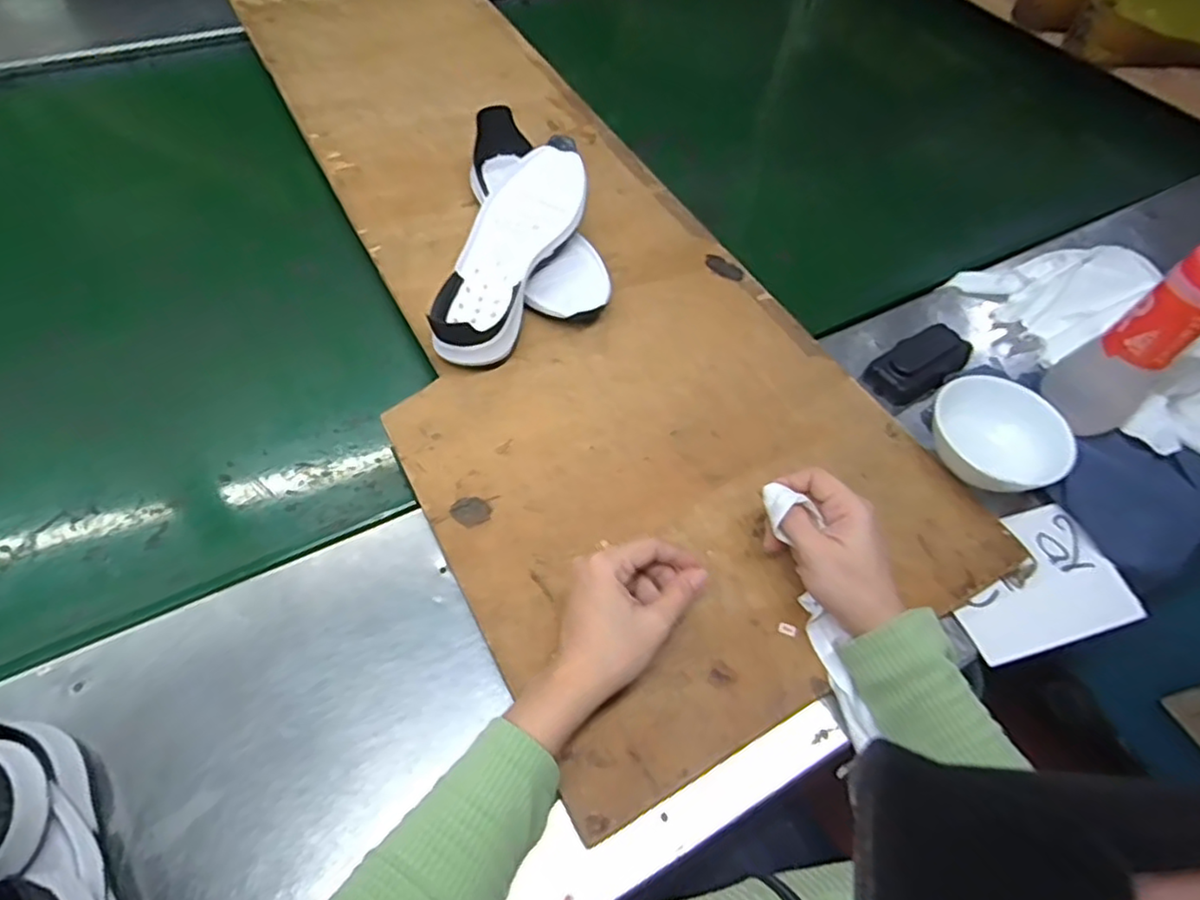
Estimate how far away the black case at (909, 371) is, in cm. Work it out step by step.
Edges: (874, 394), (958, 334)
True span ≈ 9.8 cm
Span in the image = √((958 − 874)² + (394 − 334)²) = 103 px
Focal length ≈ 660 px
Depth = focal length × true span / span in the image = 660 × 9.8 / 103 = 62.8 cm
